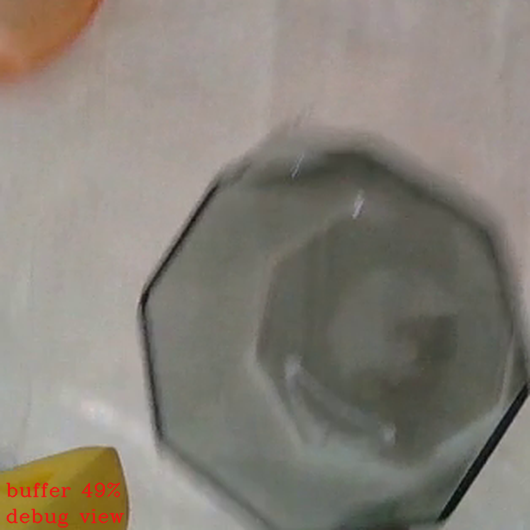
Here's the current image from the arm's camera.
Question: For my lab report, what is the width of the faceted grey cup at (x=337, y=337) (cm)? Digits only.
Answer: 7.7

